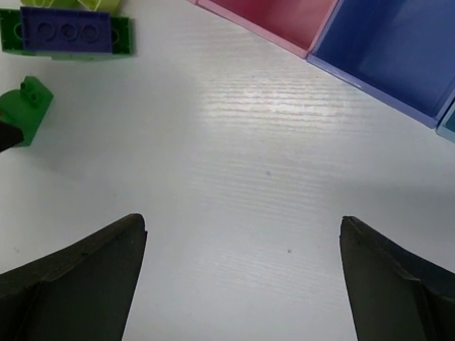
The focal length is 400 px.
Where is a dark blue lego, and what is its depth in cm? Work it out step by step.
Position in the image: (50, 29)
Opposite edges: (65, 51), (67, 10)
Span in the image = sqrt((67 - 65)**2 + (51 - 10)**2) = 41 px
True span ~ 3.2 cm
Distance = focal length * true span / span in the image = 400 * 3.2 / 41 = 31.2 cm
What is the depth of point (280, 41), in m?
0.213
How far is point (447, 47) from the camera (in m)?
0.248
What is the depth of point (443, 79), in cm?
25.2
